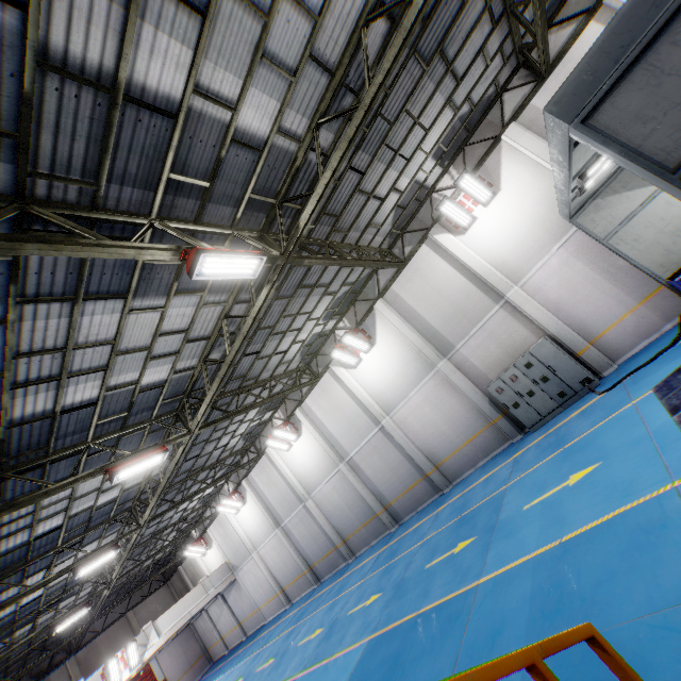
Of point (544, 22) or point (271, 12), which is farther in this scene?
point (544, 22)

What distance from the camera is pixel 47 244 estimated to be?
4559 millimetres

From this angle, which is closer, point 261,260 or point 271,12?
point 271,12

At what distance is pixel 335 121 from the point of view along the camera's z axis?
795cm

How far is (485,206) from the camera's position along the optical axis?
493 inches

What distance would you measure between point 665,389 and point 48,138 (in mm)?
12094

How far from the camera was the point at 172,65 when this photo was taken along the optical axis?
16.7 feet

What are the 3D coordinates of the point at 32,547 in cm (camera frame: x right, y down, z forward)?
(-1128, 758, 1247)

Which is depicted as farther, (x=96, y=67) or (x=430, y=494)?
(x=430, y=494)

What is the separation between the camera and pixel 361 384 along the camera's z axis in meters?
17.0

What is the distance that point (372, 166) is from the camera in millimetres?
10117

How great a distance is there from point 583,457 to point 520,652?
739 centimetres

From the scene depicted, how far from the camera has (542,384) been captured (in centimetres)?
1200

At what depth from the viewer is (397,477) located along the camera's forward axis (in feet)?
54.7

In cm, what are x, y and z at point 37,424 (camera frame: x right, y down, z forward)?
(-746, 206, 839)

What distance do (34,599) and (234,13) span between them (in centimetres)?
2449

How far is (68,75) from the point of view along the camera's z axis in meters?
4.35

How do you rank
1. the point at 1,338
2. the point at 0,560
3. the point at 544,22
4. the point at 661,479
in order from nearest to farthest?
1. the point at 661,479
2. the point at 1,338
3. the point at 544,22
4. the point at 0,560

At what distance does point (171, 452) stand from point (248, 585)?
16908 millimetres

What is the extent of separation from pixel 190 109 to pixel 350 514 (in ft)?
62.3

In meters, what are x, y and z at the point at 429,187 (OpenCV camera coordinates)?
(3.55, -6.09, 13.59)

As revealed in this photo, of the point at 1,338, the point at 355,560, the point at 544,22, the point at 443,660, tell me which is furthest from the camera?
the point at 355,560

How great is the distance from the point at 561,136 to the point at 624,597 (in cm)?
556
